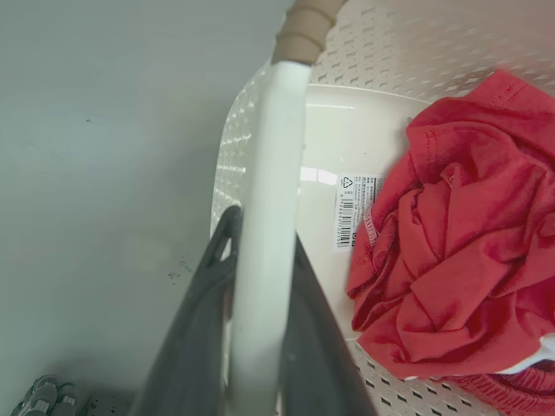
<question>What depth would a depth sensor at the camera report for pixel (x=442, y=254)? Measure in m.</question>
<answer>0.217</answer>
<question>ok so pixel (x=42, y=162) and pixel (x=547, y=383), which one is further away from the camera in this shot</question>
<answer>pixel (x=42, y=162)</answer>
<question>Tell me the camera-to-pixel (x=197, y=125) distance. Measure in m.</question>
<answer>0.392</answer>
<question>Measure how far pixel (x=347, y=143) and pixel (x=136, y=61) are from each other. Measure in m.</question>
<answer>0.253</answer>
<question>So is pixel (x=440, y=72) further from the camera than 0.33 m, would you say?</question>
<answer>no</answer>
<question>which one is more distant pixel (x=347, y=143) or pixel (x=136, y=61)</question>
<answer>pixel (x=136, y=61)</answer>
